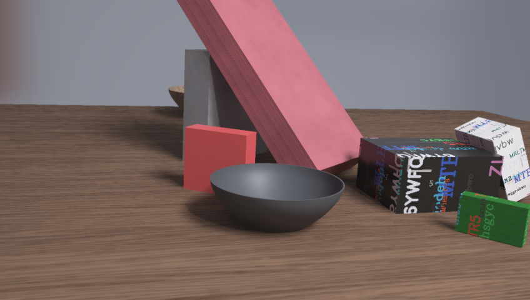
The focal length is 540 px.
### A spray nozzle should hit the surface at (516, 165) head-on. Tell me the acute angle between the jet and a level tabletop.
0°

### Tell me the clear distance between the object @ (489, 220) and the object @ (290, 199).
0.094 metres

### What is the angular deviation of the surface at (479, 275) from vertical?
90°

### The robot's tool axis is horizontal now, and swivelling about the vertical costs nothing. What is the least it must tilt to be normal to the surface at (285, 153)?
0°

